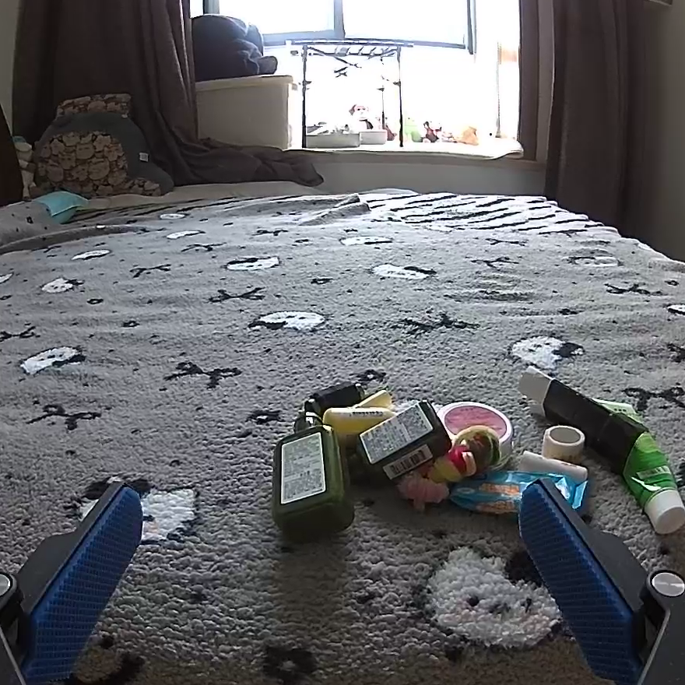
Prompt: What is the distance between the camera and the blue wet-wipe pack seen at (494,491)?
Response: 12.3 in

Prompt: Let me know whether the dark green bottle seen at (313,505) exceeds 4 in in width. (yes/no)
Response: no

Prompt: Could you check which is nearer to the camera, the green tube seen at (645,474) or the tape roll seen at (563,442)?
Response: the green tube

